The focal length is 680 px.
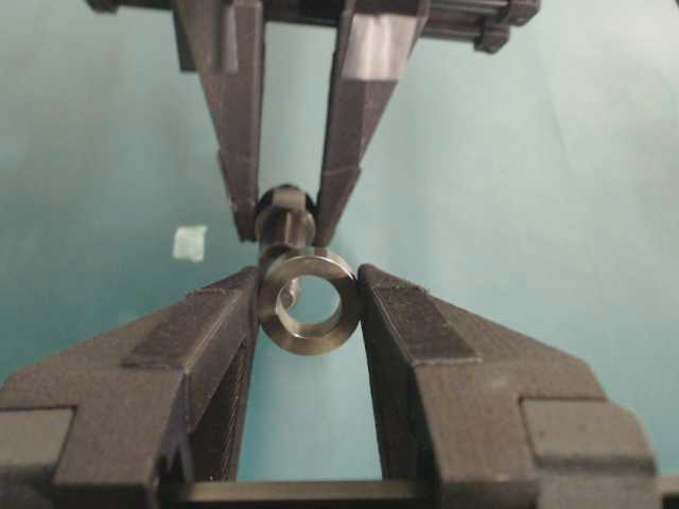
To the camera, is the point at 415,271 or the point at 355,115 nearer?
the point at 355,115

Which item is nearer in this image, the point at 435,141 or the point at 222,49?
the point at 222,49

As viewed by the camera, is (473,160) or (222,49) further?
(473,160)

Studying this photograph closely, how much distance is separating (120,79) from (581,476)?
0.28 meters

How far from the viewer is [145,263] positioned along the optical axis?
0.839ft

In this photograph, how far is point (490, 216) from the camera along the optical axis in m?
0.30

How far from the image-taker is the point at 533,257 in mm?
297

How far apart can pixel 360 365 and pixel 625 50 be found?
0.902ft

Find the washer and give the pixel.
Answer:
[307,300]

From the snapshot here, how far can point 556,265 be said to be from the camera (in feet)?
0.97

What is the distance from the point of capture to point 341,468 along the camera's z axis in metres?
0.23

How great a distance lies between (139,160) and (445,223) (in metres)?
0.13

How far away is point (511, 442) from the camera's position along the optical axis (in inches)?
2.71

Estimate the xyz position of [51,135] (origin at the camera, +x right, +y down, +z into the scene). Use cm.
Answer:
(-11.3, -4.7, 27.5)

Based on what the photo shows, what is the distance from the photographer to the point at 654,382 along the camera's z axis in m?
0.28

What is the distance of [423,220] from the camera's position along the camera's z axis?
0.29 m

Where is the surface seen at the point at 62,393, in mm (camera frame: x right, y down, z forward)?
(-30, 16, 77)
